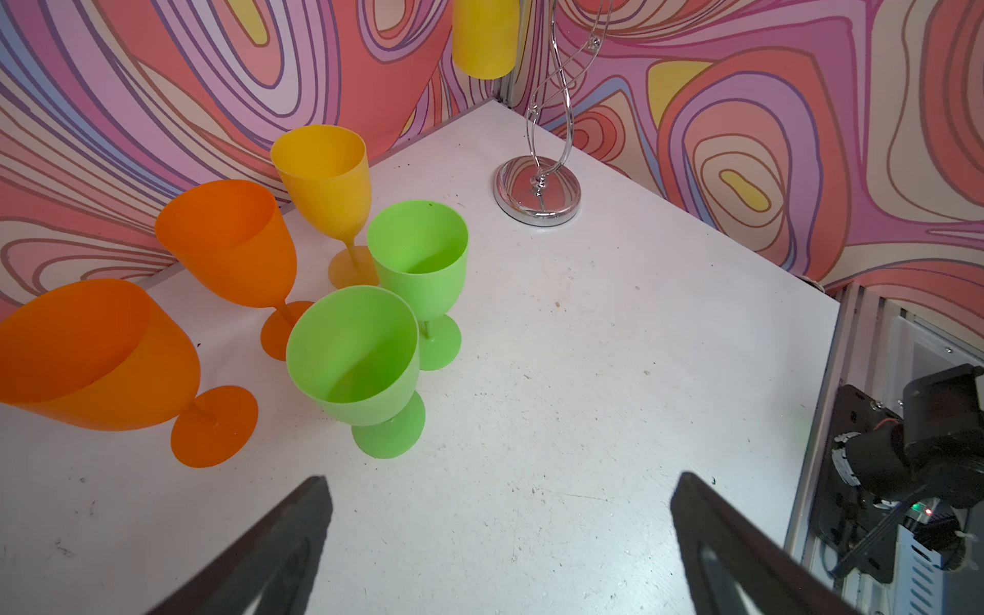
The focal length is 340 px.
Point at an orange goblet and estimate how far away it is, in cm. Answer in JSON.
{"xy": [220, 227], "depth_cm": 30.9}
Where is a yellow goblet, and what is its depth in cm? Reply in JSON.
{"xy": [319, 157], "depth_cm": 36.0}
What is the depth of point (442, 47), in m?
0.61
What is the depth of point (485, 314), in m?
0.45
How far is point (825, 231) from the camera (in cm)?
53.7
